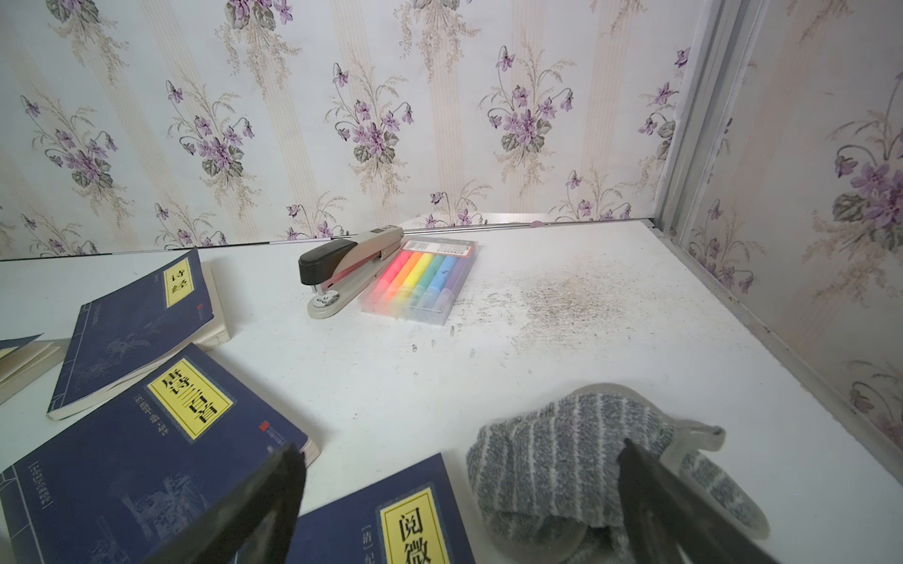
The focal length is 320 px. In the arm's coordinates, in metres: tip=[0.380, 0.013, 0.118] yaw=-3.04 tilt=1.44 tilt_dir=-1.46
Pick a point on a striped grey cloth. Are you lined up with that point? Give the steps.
Striped grey cloth: pixel (551, 454)
Spot straight below the gripper: below the picture
Gap right in the picture ~ 0.049 m
Gap up in the picture ~ 0.043 m
Picture right, in the arm's axes = (cos(yaw), sin(yaw)) = (cos(-3.04), sin(-3.04)) = (-0.995, -0.101)
Picture up, in the arm's axes = (-sin(yaw), cos(yaw)) = (0.101, -0.995)
Move = gap right * picture right + gap up * picture up = 0.049 * (-0.995, -0.101) + 0.043 * (0.101, -0.995) = (-0.044, -0.048) m
Goal = tip + move = (0.380, 0.013) + (-0.044, -0.048) = (0.336, -0.035) m
Distance to move = sqrt((-0.044)**2 + (-0.048)**2) = 0.065 m
Lined up (within 0.02 m)? 0.065 >= 0.02, so no
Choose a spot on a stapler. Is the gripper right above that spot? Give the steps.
Stapler: pixel (342, 266)
Spot straight below the gripper: below the picture
Gap right in the picture ~ -0.127 m
Gap up in the picture ~ 0.247 m
Picture right, in the arm's axes = (cos(yaw), sin(yaw)) = (cos(-3.04), sin(-3.04)) = (-0.995, -0.101)
Picture up, in the arm's axes = (-sin(yaw), cos(yaw)) = (0.101, -0.995)
Move = gap right * picture right + gap up * picture up = -0.127 * (-0.995, -0.101) + 0.247 * (0.101, -0.995) = (0.151, -0.233) m
Goal = tip + move = (0.380, 0.013) + (0.151, -0.233) = (0.531, -0.220) m
Distance to move = sqrt(0.151**2 + (-0.233)**2) = 0.278 m
Lined up (within 0.02 m)? 0.278 >= 0.02, so no
